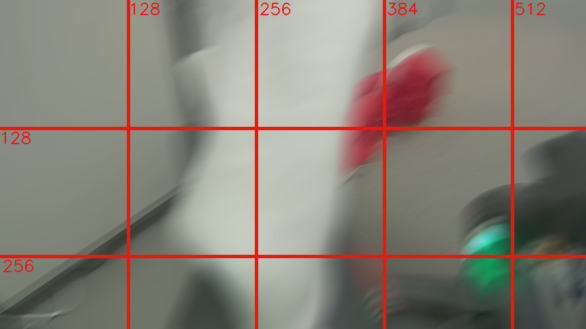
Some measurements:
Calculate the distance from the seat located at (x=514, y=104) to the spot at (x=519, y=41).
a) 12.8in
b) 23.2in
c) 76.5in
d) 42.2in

a

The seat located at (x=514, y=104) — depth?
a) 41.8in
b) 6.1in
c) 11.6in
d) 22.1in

d

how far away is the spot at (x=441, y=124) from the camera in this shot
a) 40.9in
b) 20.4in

b

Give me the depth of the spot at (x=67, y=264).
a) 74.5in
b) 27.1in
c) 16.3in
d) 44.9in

b

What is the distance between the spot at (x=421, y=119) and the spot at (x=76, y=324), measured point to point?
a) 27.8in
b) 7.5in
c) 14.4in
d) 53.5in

a

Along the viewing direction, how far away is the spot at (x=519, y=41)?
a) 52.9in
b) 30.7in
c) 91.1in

b

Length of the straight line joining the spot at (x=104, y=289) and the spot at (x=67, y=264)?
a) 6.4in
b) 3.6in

b

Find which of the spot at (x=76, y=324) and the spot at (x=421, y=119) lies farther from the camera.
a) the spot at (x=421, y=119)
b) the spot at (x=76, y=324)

b

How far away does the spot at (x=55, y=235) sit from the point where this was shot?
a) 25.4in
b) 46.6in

a

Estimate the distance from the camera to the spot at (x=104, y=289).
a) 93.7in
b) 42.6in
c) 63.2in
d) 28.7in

d

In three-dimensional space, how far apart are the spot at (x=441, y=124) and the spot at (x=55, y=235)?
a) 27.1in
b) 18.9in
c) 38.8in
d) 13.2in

a

